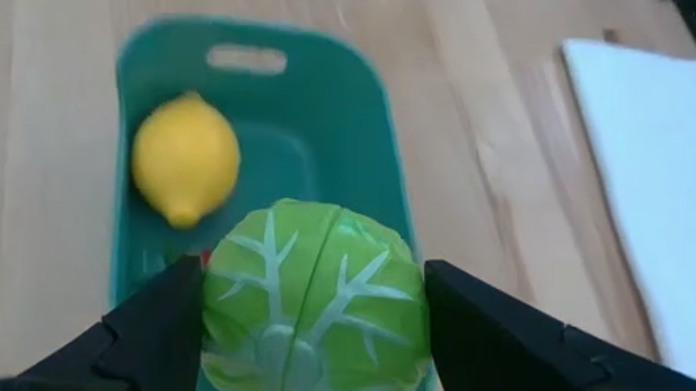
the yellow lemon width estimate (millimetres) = 46
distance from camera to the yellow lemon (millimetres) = 195
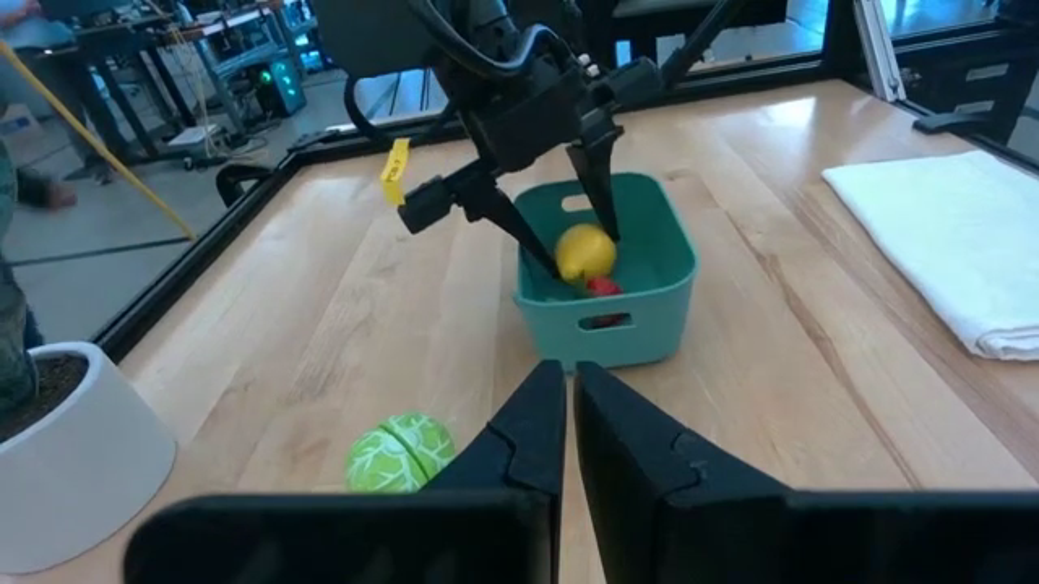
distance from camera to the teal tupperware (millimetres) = 276
